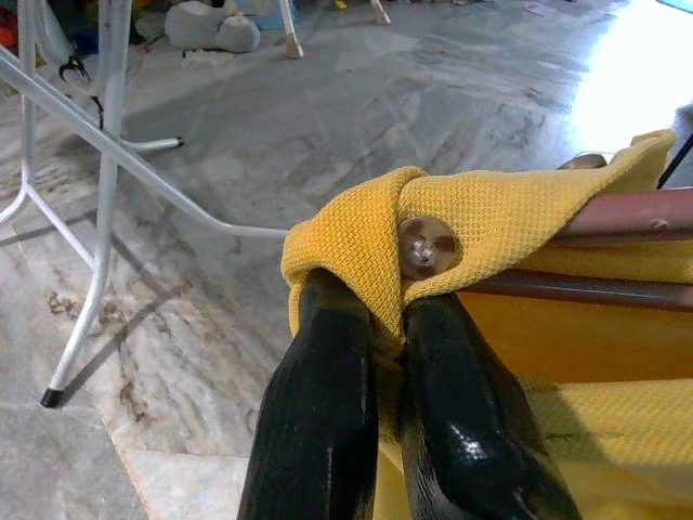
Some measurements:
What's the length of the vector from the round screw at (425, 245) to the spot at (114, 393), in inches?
34.7
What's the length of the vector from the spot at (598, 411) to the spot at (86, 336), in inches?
36.0
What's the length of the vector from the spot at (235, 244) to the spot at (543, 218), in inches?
39.9
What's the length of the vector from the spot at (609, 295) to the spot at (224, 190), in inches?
45.5
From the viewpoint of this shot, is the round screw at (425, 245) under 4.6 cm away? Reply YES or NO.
NO
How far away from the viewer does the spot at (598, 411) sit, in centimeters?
7.6
